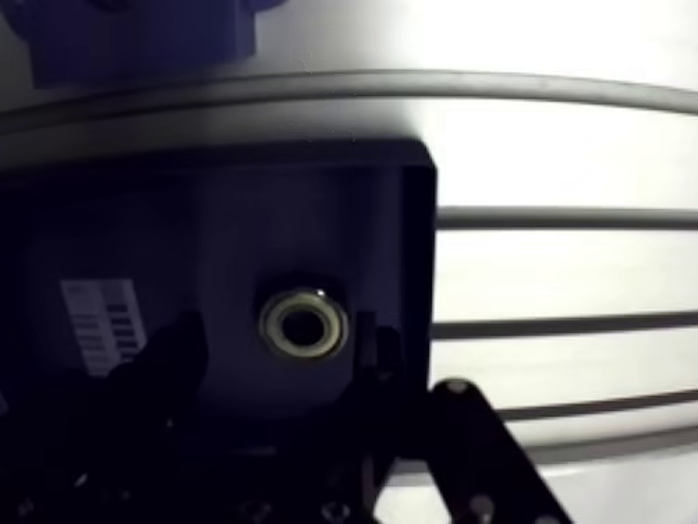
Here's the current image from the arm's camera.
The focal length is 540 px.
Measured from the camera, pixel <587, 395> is 233 mm away.
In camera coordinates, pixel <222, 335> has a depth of 212 mm.
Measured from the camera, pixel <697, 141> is 176 mm away.
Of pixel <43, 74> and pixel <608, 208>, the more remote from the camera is pixel <608, 208>.
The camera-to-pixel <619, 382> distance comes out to 229 mm.
